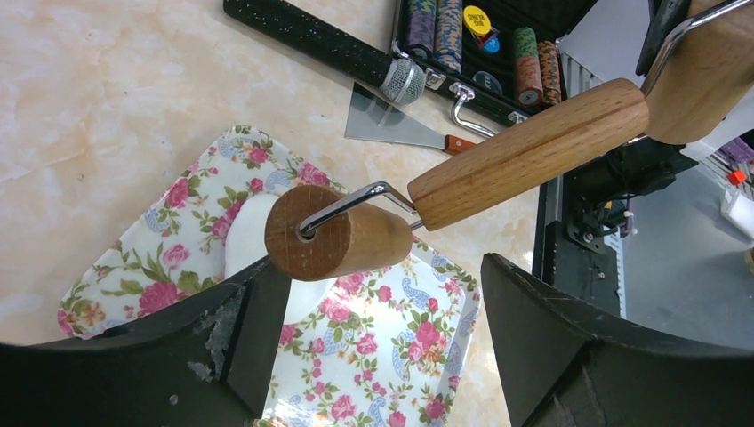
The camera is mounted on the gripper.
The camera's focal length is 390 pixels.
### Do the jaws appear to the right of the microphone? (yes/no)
yes

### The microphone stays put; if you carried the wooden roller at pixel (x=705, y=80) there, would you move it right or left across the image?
left

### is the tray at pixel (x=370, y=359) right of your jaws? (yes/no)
no

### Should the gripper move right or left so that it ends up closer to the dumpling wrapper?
left

